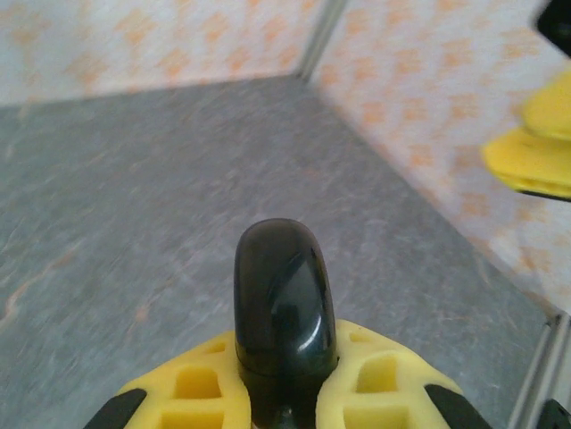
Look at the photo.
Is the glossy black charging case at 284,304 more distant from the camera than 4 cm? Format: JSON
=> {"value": true}
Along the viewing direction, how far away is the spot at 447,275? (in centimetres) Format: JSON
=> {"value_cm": 57.7}
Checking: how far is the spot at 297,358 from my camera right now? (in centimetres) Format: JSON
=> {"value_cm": 6.2}
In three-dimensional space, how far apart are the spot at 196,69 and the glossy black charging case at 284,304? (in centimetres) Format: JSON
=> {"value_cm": 66.4}
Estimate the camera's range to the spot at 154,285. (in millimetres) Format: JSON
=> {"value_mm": 383}
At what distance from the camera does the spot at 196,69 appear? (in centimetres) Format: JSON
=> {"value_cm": 64.3}
